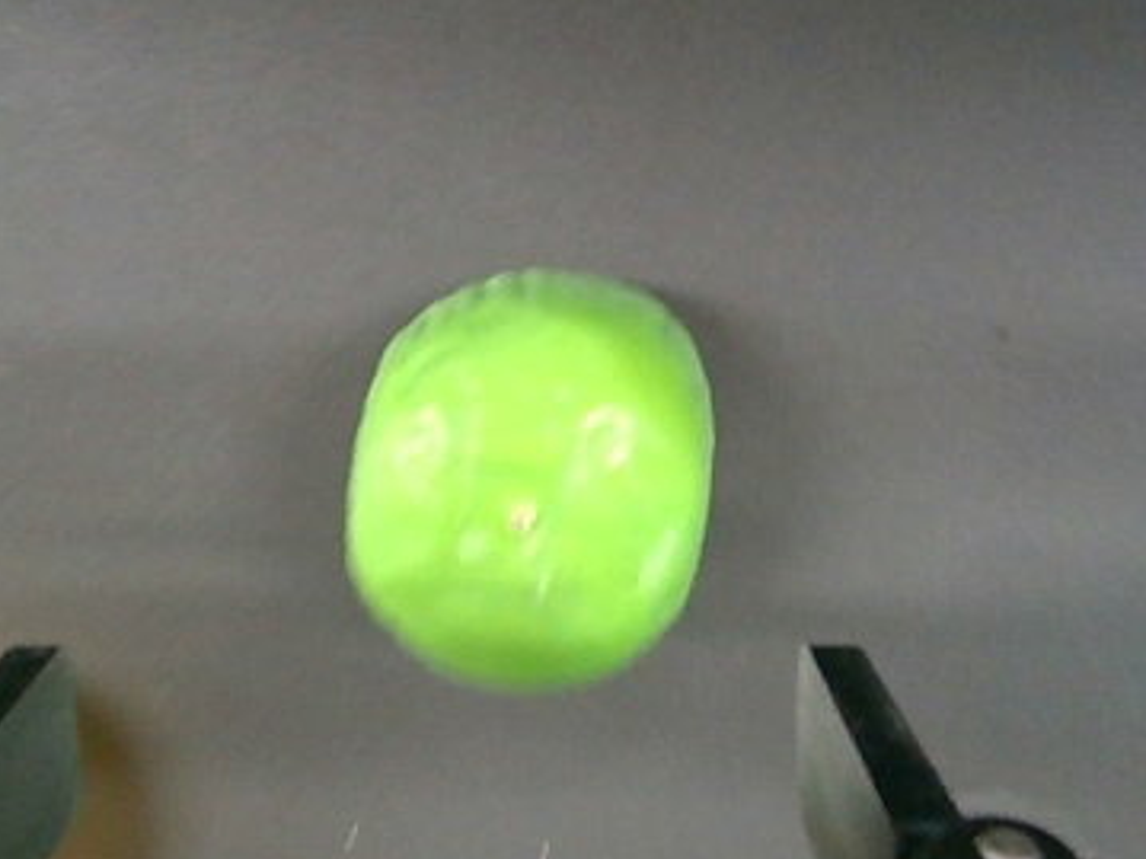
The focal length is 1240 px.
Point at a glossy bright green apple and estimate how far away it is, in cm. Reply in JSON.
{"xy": [531, 474], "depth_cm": 19.8}
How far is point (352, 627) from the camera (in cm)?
26.9
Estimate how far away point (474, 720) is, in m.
0.268
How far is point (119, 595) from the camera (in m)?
0.272
